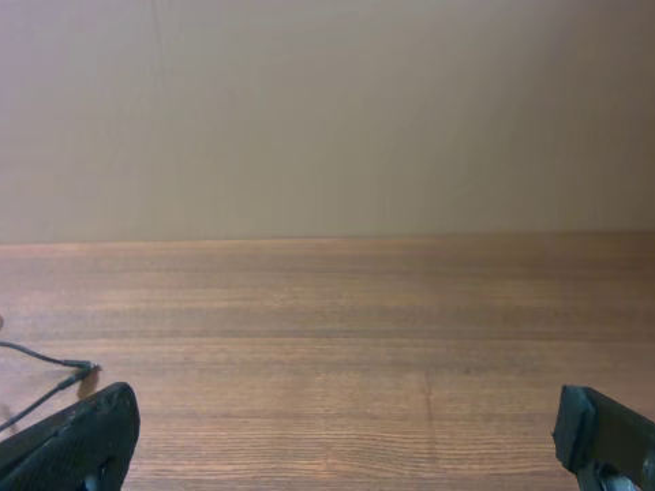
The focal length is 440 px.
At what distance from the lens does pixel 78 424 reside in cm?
7.7

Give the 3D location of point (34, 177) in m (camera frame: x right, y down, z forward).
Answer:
(-0.395, -0.092, 0.620)

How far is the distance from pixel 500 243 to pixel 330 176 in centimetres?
25.0

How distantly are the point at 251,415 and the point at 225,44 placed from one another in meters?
0.424

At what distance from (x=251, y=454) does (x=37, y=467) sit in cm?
26.7

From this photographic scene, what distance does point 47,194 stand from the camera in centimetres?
63.0

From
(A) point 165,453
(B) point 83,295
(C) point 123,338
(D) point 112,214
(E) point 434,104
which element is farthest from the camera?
(D) point 112,214

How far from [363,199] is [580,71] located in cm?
31.9

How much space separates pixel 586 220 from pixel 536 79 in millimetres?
220

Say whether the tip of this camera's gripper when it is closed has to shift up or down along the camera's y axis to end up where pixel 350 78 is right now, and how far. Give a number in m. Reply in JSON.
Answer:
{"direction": "up", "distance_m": 0.242}

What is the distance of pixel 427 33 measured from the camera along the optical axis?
520 millimetres

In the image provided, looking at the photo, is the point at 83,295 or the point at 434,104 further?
the point at 434,104

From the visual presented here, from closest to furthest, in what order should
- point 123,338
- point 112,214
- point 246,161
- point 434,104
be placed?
point 123,338 < point 434,104 < point 246,161 < point 112,214

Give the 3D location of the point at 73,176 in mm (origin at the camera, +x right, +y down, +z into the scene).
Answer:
(-343, -93, 618)

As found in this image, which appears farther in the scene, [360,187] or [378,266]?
[360,187]

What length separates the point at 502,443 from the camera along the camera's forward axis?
30.3cm

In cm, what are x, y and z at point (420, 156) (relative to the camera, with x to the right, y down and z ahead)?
(12.6, -12.0, 58.6)

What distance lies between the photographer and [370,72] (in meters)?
0.543

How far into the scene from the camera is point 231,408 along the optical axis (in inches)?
13.74

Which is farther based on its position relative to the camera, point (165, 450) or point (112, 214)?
point (112, 214)

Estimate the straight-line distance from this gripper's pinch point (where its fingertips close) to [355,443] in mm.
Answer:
242

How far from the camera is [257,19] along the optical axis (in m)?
0.522

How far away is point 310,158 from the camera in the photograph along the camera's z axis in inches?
23.39

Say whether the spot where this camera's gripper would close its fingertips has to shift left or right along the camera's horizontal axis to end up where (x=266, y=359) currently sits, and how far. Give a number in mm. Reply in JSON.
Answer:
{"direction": "left", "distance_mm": 60}

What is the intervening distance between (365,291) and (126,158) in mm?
366

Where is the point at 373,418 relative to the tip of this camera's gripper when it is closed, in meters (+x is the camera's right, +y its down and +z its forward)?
(0.029, 0.095, 0.237)

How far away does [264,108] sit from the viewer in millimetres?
567
